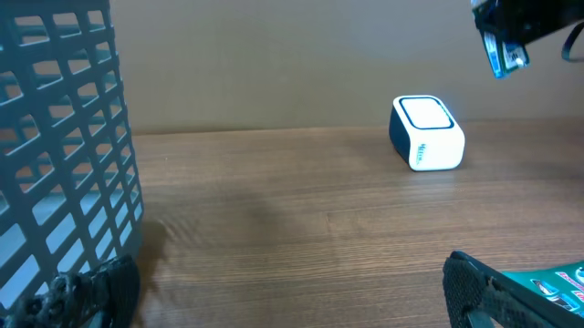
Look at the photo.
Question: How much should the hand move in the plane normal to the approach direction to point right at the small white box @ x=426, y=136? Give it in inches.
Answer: right 7.9, then down 3.4

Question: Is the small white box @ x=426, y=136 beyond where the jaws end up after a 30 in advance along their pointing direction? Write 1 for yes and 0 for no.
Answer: 0

